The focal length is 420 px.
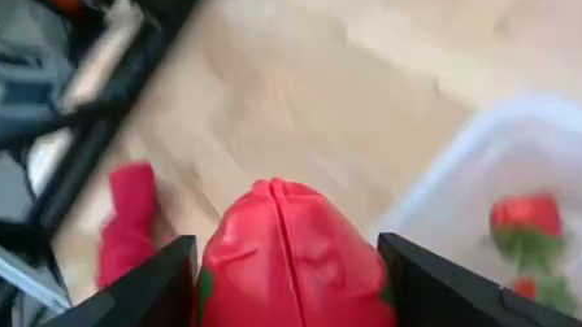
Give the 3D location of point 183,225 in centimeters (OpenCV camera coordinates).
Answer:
(-10.7, 6.1, 40.6)

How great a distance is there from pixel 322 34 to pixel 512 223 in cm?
22.2

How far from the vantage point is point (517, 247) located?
226 millimetres

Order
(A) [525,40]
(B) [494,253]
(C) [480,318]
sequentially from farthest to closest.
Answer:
(A) [525,40] > (B) [494,253] > (C) [480,318]

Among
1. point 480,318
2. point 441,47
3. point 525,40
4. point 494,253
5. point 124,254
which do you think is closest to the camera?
point 480,318

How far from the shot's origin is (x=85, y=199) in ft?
1.713

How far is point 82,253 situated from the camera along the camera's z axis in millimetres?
494

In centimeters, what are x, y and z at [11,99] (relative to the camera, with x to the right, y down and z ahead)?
(-126.1, -29.3, 176.6)

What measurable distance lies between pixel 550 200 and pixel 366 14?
7.80 inches

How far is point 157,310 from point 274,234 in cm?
2.6

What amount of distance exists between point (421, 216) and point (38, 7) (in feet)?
8.805

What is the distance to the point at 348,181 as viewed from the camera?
31.7 centimetres

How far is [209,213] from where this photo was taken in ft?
1.276

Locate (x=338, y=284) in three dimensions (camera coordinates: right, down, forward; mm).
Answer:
(9, 23, 80)

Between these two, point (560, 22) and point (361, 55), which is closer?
point (560, 22)

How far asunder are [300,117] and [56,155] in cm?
42.1

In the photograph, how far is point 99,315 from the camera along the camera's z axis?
0.198 ft

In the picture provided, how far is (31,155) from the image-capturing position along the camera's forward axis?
2.078 ft

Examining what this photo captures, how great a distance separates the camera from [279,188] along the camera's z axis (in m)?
0.087

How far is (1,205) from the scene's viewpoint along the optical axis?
8.544 feet

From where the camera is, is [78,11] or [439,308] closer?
[439,308]

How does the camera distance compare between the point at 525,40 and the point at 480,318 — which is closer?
the point at 480,318

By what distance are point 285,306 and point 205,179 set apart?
0.339 m
